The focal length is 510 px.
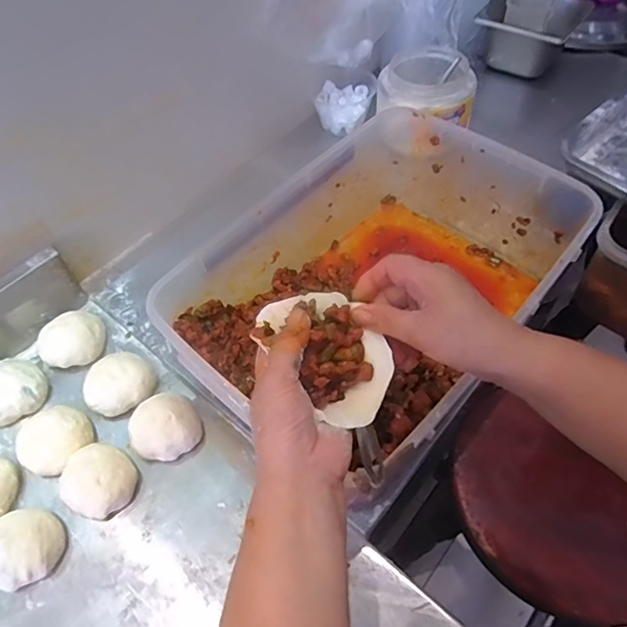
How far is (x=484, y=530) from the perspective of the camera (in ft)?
1.908

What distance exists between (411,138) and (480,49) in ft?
1.501

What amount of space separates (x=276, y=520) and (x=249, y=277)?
0.365 meters

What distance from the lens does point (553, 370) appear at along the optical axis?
31.8 centimetres

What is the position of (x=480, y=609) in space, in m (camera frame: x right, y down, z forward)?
(0.387, 0.686, 1.177)

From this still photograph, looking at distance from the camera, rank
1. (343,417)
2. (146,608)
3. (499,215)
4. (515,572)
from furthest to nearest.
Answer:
(499,215)
(515,572)
(146,608)
(343,417)

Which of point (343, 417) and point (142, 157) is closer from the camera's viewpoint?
point (343, 417)

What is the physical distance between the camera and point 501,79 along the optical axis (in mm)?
947

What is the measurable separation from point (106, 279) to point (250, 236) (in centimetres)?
26.2

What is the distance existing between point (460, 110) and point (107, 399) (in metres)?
0.643

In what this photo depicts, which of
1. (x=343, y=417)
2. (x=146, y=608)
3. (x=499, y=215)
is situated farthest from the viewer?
(x=499, y=215)

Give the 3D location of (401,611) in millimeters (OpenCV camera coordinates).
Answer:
(81, 276, 472)

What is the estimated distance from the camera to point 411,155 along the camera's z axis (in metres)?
0.693

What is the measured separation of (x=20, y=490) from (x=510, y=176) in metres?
0.660

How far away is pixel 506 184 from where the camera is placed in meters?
0.623

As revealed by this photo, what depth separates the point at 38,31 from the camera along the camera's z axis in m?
0.576

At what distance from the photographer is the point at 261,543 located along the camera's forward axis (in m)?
0.289

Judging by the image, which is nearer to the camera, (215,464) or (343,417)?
(343,417)

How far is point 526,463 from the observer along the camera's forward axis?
628 millimetres

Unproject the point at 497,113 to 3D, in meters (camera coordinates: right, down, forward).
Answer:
(0.341, -0.371, 0.943)

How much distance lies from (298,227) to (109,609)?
45.6 centimetres

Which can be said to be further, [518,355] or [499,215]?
[499,215]

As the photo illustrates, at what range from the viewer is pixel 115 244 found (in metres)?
0.734
